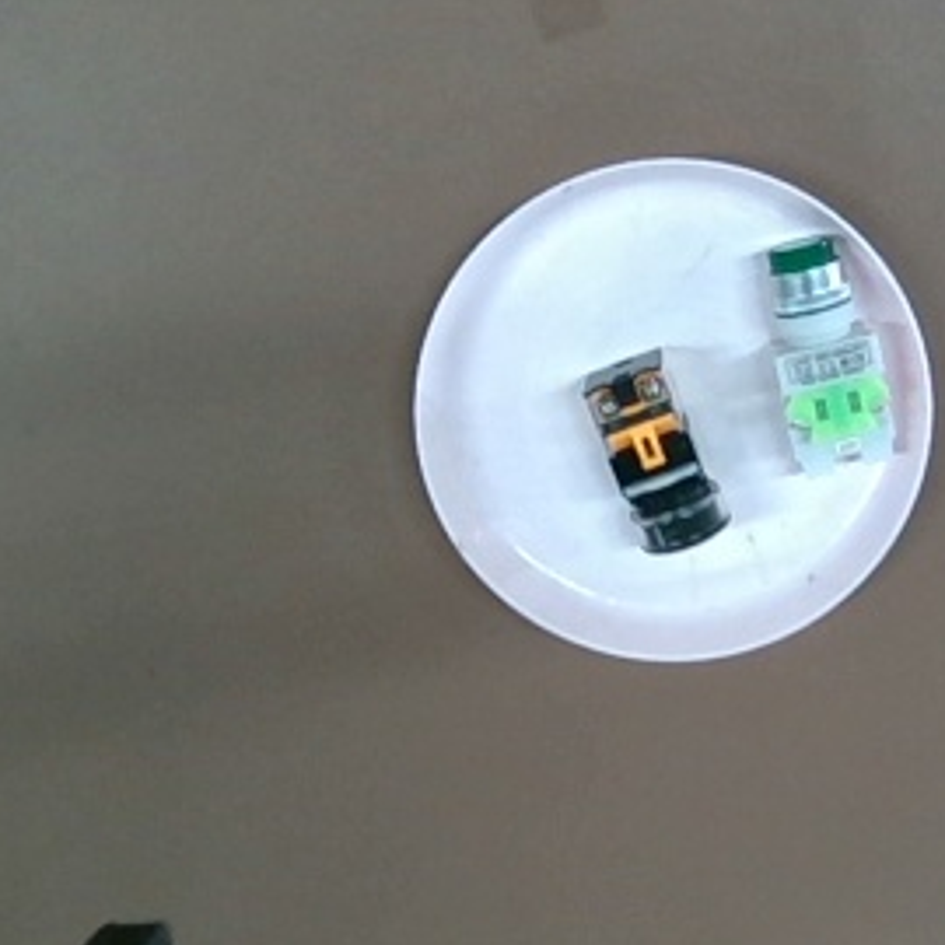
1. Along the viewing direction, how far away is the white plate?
The depth is 19.1 in.
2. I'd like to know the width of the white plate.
Roughly 7.3 in.
